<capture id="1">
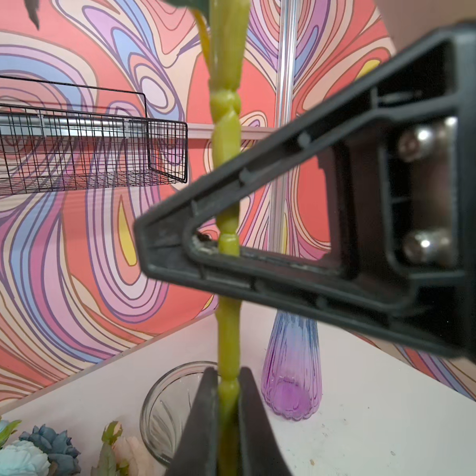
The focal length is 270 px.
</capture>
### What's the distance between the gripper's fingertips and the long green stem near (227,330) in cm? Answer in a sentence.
The distance from the fingertips to the long green stem near (227,330) is 2.8 centimetres.

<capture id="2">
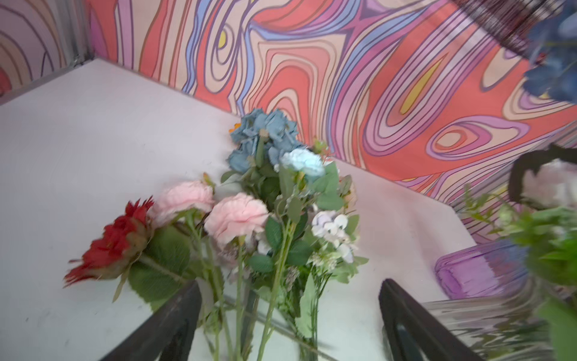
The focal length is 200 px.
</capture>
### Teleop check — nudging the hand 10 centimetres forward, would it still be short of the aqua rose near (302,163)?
yes

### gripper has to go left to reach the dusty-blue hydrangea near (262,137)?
yes

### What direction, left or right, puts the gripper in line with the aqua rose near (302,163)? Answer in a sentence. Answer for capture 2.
Horizontally, the aqua rose near (302,163) is offset from the gripper to the right.

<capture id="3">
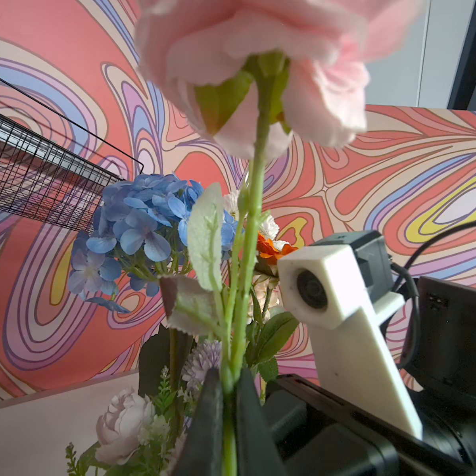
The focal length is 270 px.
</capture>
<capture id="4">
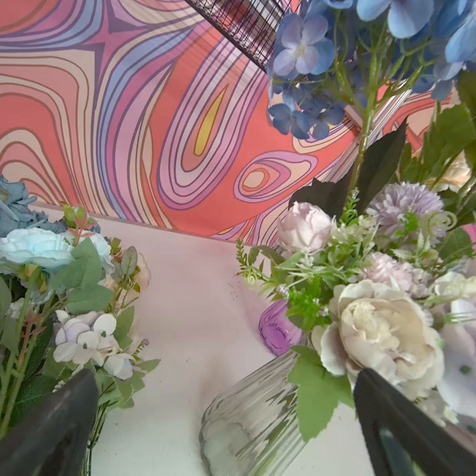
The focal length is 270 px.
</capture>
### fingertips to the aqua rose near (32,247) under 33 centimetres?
yes

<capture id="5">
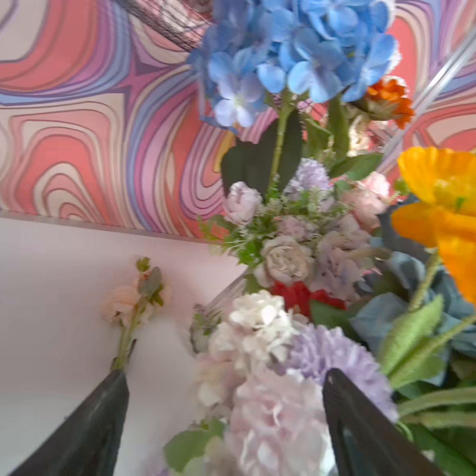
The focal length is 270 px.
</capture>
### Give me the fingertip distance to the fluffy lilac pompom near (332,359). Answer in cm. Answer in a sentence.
The distance separating the fluffy lilac pompom near (332,359) from the fingertips is 6.4 centimetres.

